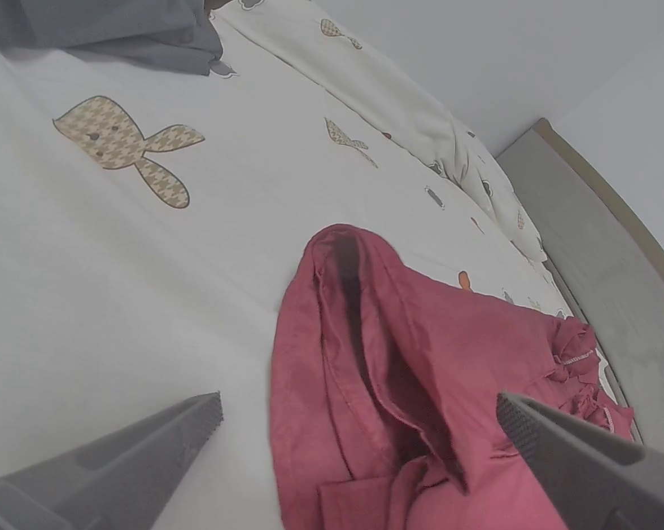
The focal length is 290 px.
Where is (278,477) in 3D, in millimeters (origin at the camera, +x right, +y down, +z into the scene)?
(-20, 74, 89)

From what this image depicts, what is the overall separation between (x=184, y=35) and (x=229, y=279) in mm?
216

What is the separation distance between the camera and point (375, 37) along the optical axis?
773 millimetres

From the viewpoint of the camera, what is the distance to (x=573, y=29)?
0.734m

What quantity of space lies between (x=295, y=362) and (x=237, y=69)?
0.969 ft

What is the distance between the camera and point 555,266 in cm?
94.9

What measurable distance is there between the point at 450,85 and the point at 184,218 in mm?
1167

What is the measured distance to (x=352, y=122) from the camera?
39.6 centimetres

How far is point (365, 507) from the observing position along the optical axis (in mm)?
93

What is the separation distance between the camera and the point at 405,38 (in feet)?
2.573

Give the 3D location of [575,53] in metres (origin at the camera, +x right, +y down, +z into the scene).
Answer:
(1.040, -0.918, 0.826)

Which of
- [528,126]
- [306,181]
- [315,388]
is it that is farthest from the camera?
[528,126]

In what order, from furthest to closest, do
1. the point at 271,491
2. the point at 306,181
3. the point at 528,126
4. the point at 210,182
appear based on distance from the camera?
1. the point at 528,126
2. the point at 306,181
3. the point at 210,182
4. the point at 271,491

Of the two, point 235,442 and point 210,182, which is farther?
point 210,182

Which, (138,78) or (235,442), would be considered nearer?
(235,442)

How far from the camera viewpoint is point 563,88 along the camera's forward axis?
974 mm

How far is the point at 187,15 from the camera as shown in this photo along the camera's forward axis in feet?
0.578

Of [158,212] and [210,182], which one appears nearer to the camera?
[158,212]

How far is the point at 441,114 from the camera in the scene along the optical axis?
0.501 metres

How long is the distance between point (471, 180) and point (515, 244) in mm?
241

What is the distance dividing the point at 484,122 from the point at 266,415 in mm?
1397

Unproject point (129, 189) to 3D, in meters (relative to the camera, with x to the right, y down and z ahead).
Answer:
(-0.092, -0.033, 0.116)

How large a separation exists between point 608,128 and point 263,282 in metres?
1.655
